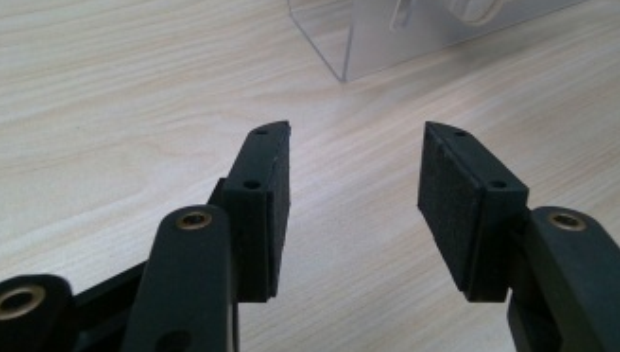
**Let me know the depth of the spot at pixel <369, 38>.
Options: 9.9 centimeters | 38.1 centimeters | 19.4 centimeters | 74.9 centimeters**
19.4 centimeters

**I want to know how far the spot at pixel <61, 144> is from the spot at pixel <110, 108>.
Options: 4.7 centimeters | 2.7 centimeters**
2.7 centimeters

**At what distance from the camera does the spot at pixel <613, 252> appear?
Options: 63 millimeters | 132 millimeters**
63 millimeters

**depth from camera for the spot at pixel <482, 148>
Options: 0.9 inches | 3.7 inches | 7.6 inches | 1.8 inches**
3.7 inches

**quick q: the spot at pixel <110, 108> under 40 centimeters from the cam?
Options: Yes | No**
Yes

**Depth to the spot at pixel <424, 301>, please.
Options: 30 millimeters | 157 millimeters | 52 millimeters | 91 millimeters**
157 millimeters

